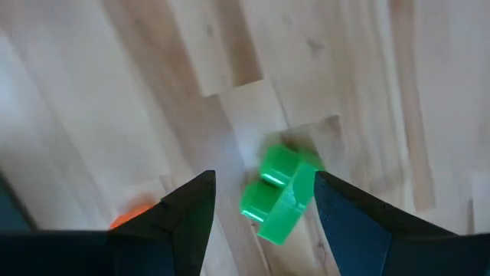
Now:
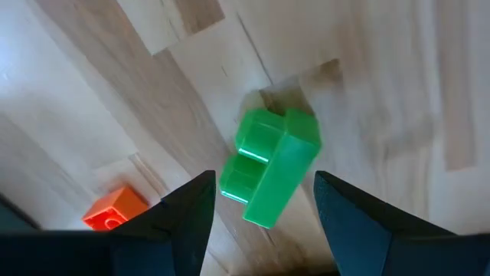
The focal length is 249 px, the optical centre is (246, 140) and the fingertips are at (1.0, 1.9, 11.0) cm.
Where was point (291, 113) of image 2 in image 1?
[302, 151]
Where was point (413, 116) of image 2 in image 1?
[389, 164]
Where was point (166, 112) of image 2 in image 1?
[203, 142]
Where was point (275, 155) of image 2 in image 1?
[291, 181]
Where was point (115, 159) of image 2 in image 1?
[148, 179]
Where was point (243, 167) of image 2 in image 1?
[264, 190]
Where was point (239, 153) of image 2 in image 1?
[261, 178]
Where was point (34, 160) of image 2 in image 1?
[73, 174]
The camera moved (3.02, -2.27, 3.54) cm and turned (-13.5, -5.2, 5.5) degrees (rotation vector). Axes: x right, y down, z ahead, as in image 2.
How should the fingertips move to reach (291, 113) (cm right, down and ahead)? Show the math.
Match in image 1: (302, 151)
Lens distortion: small
Corrected for the turn = (302, 151) rotated by (13.5, 5.2, -5.5) degrees = (326, 84)
Shift in x = 326 - 291 = 35 px
Pixels from centre = 326 - 246 = 80 px
Depth = (focal length * move right - pixels from centre * move ahead) / shift = (249 * 3.02 - 80 * 3.54) / 35 = (751.98 - 283.2) / 35 = 468.78 / 35 = 13.4 cm
Right of the camera = (x - centre x) * depth / focal length = (291 - 246) * 13.4 / 249 = 2.4 cm
Down from the camera = (y - centre y) * depth / focal length = (113 - 140) * 13.4 / 249 = -1.5 cm
From the fingertips = (right, down, depth) - fingertips = (2.4, -1.5, 13.4) - (1.0, 1.9, 11.0) = (1.4, -3.4, 2.4) cm
Would the fingertips close on that exact spot? no
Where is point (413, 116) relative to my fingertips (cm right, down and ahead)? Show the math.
Match in image 1: (389, 164)
Lens distortion: small
Corrected for the turn = (389, 164) rotated by (13.5, 5.2, -5.5) degrees = (422, 89)
Shift in y = 89 - 116 = -27 px
Pixels from centre = 89 - 140 = -51 px
Depth = (focal length * move down - pixels from centre * move ahead) / shift = (249 * (-2.27) - (-51) * 3.54) / (-27) = (-565.23 - (-180.54)) / (-27) = -384.69 / (-27) = 14.2 cm
Right of the camera = (x - centre x) * depth / focal length = (413 - 246) * 14.2 / 249 = 9.5 cm
Down from the camera = (y - centre y) * depth / focal length = (116 - 140) * 14.2 / 249 = -1.4 cm
From the fingertips = (right, down, depth) - fingertips = (9.5, -1.4, 14.2) - (1.0, 1.9, 11.0) = (8.5, -3.3, 3.2) cm
Would the fingertips close on that exact spot? no
